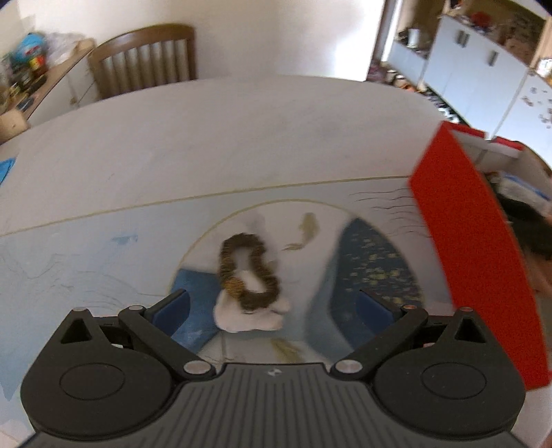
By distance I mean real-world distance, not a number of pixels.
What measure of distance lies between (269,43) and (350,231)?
3.482ft

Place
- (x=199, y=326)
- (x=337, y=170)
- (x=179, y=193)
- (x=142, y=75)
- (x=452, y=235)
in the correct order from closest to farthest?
(x=199, y=326), (x=452, y=235), (x=179, y=193), (x=337, y=170), (x=142, y=75)

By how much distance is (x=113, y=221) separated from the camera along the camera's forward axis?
257 millimetres

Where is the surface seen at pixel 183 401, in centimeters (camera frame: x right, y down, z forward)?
(-2.0, 3.9, 4.6)

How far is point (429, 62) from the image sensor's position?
177.9cm

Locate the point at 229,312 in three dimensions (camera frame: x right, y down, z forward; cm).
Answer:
(-3.4, 6.5, 19.1)

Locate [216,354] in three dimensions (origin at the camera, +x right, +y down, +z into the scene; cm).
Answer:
(-4.7, 10.5, 19.3)

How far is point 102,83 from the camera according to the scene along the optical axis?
772 millimetres

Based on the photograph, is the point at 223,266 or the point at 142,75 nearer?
the point at 223,266

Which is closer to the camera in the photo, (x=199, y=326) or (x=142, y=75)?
(x=199, y=326)

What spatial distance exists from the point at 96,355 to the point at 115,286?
19.6cm

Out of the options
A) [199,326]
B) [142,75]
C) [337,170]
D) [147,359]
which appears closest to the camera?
[147,359]

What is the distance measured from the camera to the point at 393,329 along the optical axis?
76 mm

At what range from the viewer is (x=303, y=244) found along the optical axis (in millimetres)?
255

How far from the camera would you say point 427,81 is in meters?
1.914

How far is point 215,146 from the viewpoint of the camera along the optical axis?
0.327 meters

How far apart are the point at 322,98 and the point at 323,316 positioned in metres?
0.373

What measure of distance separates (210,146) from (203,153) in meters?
0.016

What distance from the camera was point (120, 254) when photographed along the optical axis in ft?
0.773

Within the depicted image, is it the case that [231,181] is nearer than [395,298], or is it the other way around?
[395,298]

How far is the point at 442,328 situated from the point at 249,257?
17.4cm

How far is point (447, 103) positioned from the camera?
71.02 inches

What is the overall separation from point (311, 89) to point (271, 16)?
750 millimetres
